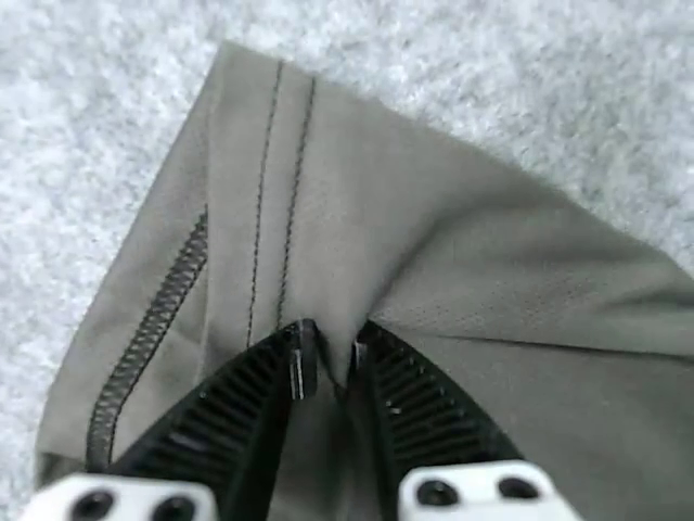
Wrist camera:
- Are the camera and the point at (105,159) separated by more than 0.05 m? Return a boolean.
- True
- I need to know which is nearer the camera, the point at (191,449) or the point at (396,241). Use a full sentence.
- Weighing the point at (191,449) against the point at (396,241) for camera distance, the nearer is the point at (191,449).
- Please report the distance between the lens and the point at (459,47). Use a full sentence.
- The camera is separated from the point at (459,47) by 0.103 m.
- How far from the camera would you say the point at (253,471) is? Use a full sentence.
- The scene depth at the point at (253,471) is 0.087 m.
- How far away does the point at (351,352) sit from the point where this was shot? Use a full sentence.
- The distance between the lens and the point at (351,352) is 0.116 m.
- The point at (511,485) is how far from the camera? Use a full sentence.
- The estimated depth of the point at (511,485) from the camera is 0.075 m.
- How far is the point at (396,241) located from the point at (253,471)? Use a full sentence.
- The vector from the point at (396,241) to the point at (253,471) has a length of 0.054 m.
